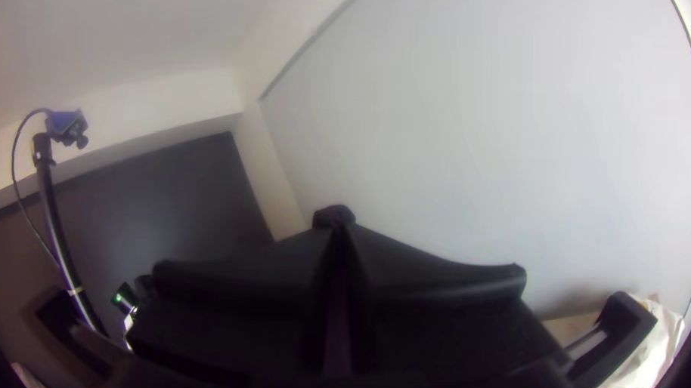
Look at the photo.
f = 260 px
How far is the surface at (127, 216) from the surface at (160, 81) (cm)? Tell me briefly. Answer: Looks like 95.7 centimeters.
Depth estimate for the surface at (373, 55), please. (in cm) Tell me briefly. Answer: About 77.4 centimeters from the camera.
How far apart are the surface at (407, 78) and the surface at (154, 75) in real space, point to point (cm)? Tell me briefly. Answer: Roughly 146.1 centimeters.
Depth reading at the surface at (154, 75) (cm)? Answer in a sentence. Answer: Its depth is about 113.8 centimeters.
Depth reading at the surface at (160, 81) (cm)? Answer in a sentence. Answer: It's roughly 123.2 centimeters from the lens.
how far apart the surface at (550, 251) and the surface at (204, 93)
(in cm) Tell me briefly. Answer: About 194.0 centimeters, straight-line.
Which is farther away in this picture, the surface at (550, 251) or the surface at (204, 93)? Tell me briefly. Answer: The surface at (204, 93).
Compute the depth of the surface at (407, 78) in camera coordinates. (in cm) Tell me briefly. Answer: Looks like 73.2 centimeters.
